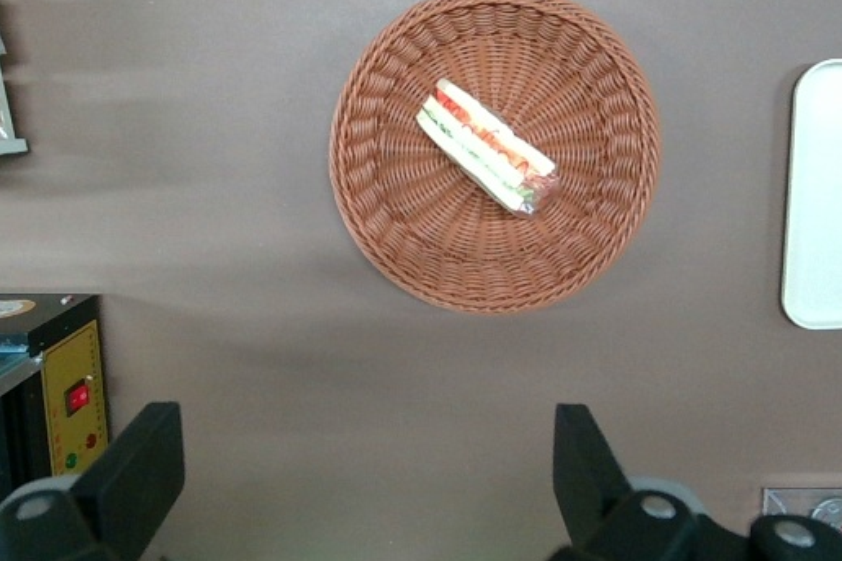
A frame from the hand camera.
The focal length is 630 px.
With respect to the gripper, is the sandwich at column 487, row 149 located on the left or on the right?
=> right
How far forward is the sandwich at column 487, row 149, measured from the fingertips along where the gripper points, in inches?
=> 15.0in
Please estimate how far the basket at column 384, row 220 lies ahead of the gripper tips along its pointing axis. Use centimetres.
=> 44.3cm
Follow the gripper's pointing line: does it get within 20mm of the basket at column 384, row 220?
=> nope
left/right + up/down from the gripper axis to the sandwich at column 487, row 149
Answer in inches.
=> right 2.8in; up 1.6in
